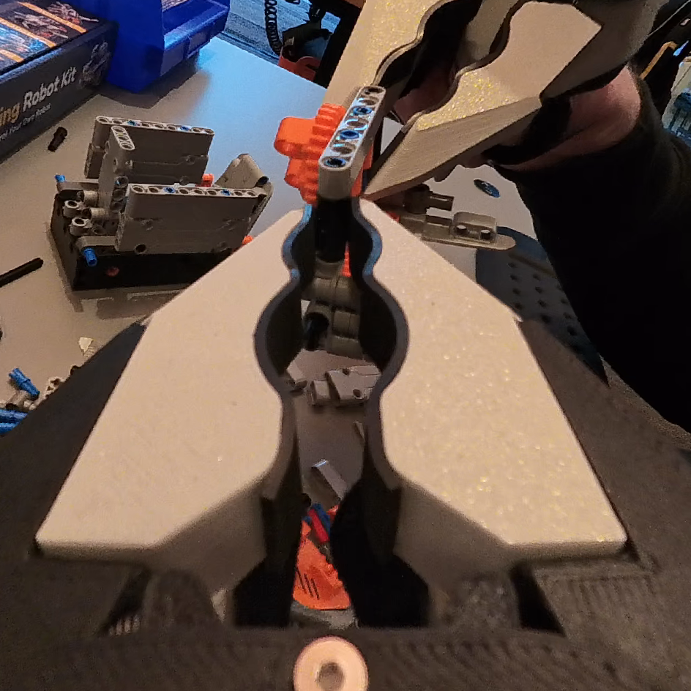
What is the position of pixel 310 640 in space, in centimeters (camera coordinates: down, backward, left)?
(2.5, -5.6, 0.3)

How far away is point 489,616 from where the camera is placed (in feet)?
0.20

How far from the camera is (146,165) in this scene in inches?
13.52

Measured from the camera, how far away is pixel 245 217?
32.7cm

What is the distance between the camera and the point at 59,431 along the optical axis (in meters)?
0.08

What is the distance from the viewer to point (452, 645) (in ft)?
0.18

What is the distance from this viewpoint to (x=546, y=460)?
7.5cm

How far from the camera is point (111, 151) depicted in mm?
295

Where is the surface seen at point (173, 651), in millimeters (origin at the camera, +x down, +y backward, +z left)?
(26, -55, 15)

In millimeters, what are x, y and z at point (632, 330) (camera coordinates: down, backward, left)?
(-13, -366, -174)

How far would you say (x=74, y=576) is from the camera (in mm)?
64

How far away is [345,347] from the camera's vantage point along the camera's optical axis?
0.15 m
